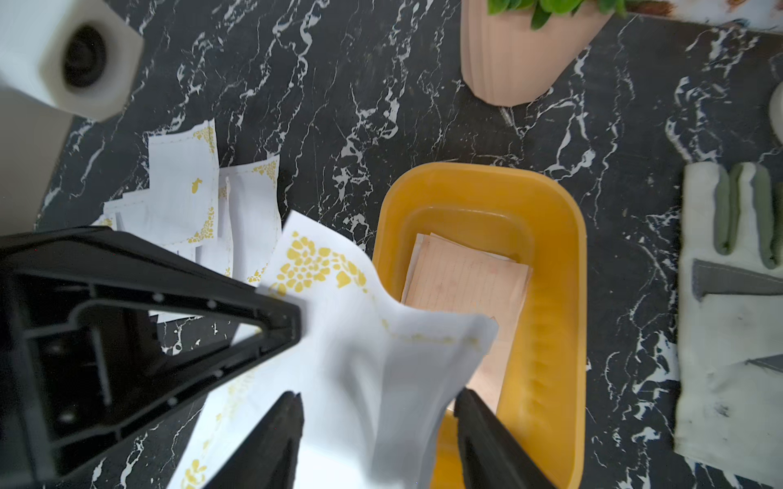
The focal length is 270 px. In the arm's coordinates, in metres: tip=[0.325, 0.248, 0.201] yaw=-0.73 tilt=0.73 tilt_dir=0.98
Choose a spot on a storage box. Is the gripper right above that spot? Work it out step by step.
Storage box: pixel (563, 296)
Where the gripper would land: (403, 353)
Gap right in the image ≈ 0.132 m
Gap up in the image ≈ 0.048 m
Image right, in the arm's axes = (cos(yaw), sin(yaw)) = (cos(-0.73), sin(-0.73)) = (0.745, -0.667)
Image up, in the arm's axes = (-sin(yaw), cos(yaw)) = (0.667, 0.745)
Move = gap right * image right + gap up * image up = 0.132 * (0.745, -0.667) + 0.048 * (0.667, 0.745) = (0.130, -0.052) m
Target = tip + move = (0.325, 0.248) + (0.130, -0.052) = (0.455, 0.196) m
Length of the move = sqrt(0.130^2 + (-0.052)^2) = 0.140 m
Lined up (within 0.02 m)? 0.140 >= 0.02, so no
